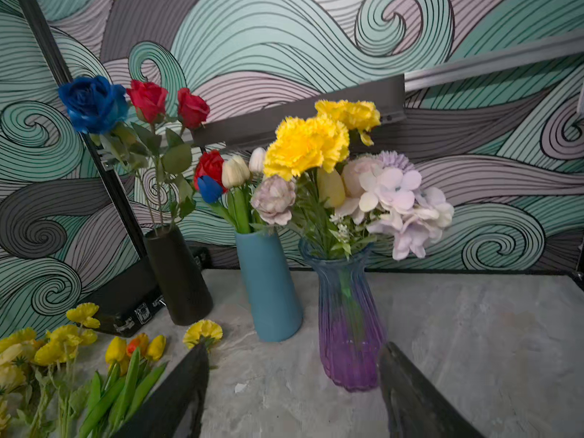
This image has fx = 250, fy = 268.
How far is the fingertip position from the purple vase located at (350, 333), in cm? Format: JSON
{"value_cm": 27.4}
